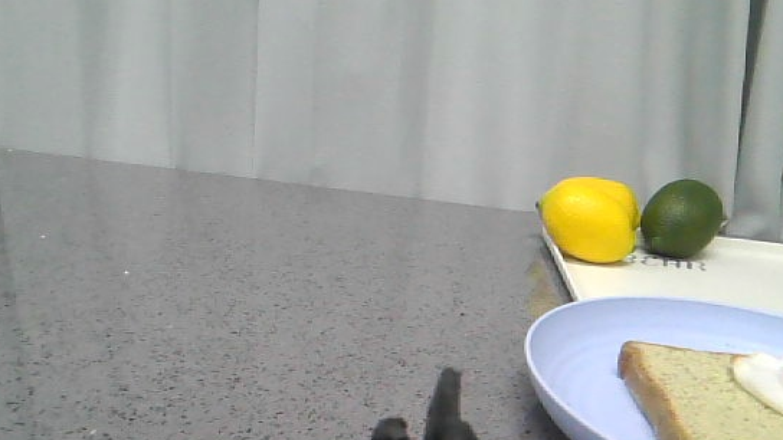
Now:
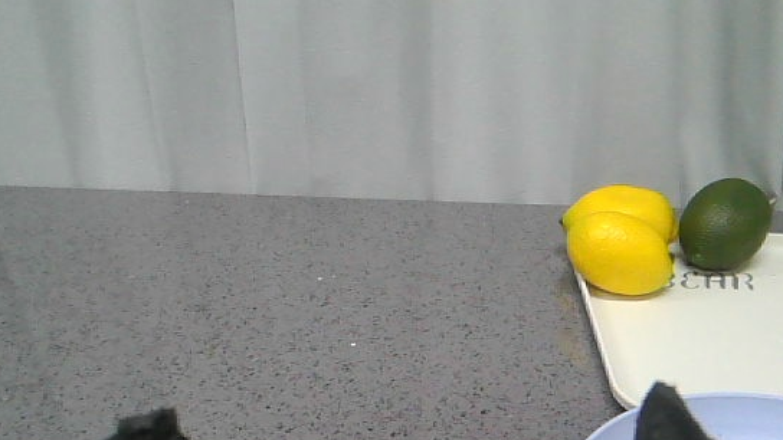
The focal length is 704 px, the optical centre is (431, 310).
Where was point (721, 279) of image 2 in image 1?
[677, 263]
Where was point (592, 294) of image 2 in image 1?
[563, 256]
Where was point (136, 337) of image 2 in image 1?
[142, 246]
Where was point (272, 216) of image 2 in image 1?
[271, 193]
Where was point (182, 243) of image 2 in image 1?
[186, 200]
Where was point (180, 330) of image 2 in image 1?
[184, 247]
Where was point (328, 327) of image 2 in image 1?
[322, 257]
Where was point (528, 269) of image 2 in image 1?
[505, 243]
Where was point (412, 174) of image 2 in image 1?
[403, 172]
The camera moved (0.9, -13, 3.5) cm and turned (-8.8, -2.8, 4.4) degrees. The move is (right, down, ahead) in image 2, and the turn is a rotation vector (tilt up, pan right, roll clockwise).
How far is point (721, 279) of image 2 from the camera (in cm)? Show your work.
Match in image 1: (677, 263)
Lens distortion: small
With the camera's turn undone = (677, 263) rotated by (8.8, 2.8, -4.4) degrees = (714, 129)
Parallax in y = 129 - 279 = -150 px
Pixels from centre = 129 - 310 = -181 px
Depth = (focal length * move down - pixels from centre * move ahead) / parallax = (704 * (-13) - (-181) * 3.5) / (-150) = (-9152 - (-633.5)) / (-150) = -8518.5 / (-150) = 56.8 cm
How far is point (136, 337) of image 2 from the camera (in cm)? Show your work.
Match in image 1: (142, 246)
Lens distortion: small
With the camera's turn undone = (142, 246) rotated by (8.8, 2.8, -4.4) degrees = (167, 158)
Parallax in y = 158 - 337 = -179 px
Pixels from centre = 158 - 310 = -152 px
Depth = (focal length * move down - pixels from centre * move ahead) / parallax = (704 * (-13) - (-152) * 3.5) / (-179) = (-9152 - (-532)) / (-179) = -8620 / (-179) = 48.2 cm
